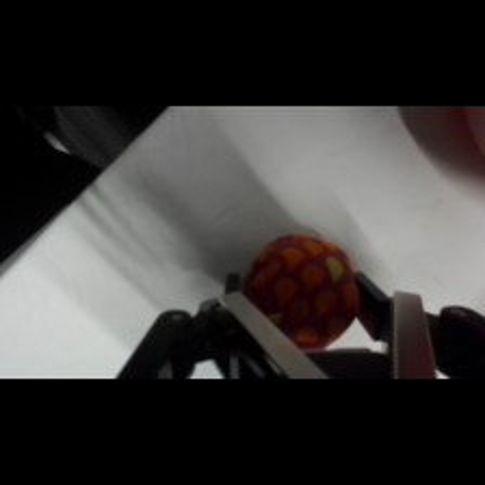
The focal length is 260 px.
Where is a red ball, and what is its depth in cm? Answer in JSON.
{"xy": [306, 286], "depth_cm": 12.6}
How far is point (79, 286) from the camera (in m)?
0.175
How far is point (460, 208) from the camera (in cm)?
16.3
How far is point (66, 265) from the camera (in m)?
0.171
